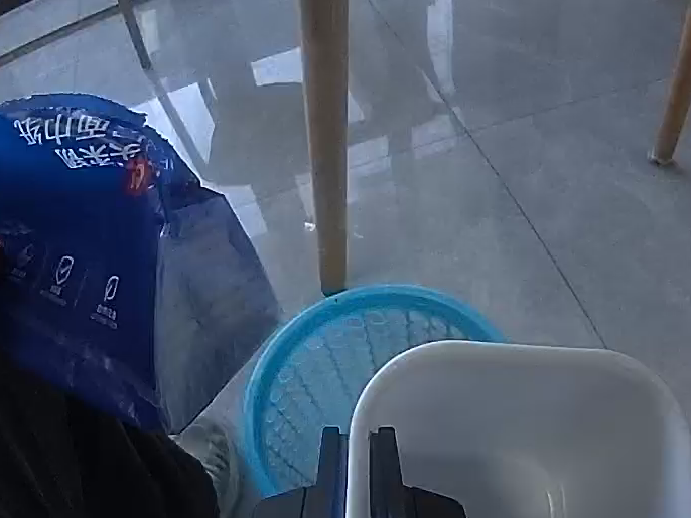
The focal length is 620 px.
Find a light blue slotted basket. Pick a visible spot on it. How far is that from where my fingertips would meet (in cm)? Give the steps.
Where the fingertips would meet: at (358, 467), depth ≈ 12.9 cm
Light blue slotted basket: at (315, 365), depth ≈ 68.0 cm
Ahead = object depth - fingertip depth = 68.0 - 12.9 = 55.1 cm
Right of the fingertips ≈ -4.3 cm
Down from the fingertips ≈ 3.9 cm
Distance = sqrt(ahead^2 + right^2 + down^2) = sqrt(55.1^2 + (-4.3)^2 + 3.9^2) = 55.4 cm
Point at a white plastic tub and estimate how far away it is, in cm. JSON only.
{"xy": [561, 452], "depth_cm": 14.1}
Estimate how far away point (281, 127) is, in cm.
119.1
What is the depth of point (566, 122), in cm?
108.6
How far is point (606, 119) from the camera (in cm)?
107.9
